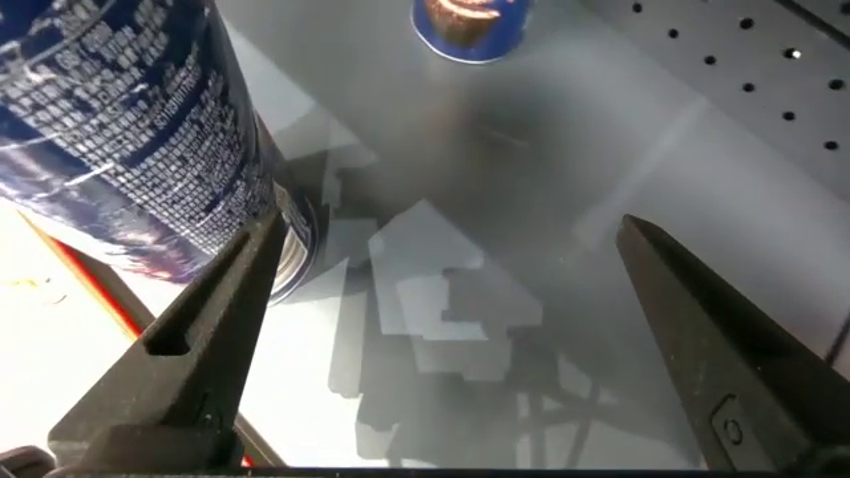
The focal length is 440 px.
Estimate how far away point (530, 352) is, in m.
0.197
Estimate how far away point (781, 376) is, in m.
0.070
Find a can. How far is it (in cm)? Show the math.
Position in the image: (470, 31)
Opposite edges: (417, 31), (522, 31)
Size in pixels = 522 - 417 = 105 px
True size ≈ 5.8 cm
Distance = focal length * true size / size in pixels = 440 * 5.8 / 105 = 24.3 cm
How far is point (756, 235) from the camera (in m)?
0.231
